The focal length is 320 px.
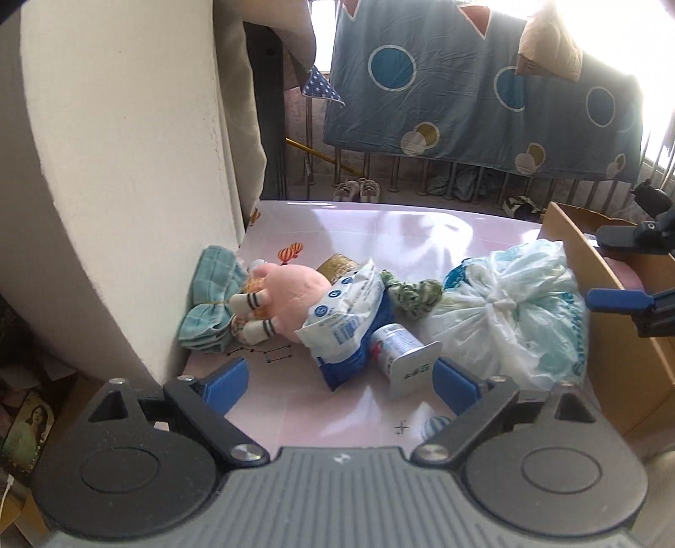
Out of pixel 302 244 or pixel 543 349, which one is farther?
pixel 302 244

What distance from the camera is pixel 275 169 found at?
83.0 centimetres

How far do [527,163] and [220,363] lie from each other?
1.609m

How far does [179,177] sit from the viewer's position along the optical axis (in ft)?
1.045

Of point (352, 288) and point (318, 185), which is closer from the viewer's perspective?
point (352, 288)

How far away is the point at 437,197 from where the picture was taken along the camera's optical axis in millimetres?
1563

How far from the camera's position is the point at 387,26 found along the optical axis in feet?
3.266

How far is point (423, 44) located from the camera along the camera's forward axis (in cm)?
103.2

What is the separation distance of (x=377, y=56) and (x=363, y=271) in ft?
4.085

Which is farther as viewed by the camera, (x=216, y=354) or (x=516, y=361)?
(x=216, y=354)

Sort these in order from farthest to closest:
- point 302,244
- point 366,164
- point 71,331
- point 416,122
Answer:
point 366,164
point 416,122
point 302,244
point 71,331

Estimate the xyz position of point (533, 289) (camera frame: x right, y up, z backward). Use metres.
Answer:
(0.217, -0.002, -0.304)

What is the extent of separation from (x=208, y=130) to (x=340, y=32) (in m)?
1.136

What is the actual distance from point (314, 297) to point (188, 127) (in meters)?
0.258

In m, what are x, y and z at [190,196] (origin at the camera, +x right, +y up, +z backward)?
(-0.187, 0.114, -0.352)

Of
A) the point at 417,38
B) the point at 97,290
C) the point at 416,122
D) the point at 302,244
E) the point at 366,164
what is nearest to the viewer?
the point at 97,290

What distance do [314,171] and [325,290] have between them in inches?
54.60

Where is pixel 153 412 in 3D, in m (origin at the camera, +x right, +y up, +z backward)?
(-0.060, -0.040, -0.083)

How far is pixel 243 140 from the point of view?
473 millimetres

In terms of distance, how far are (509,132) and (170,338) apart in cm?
156.8

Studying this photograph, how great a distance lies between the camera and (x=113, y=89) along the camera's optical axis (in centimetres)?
17.7

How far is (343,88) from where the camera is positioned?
1.213m

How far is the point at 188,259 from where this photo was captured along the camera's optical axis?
37.0 centimetres
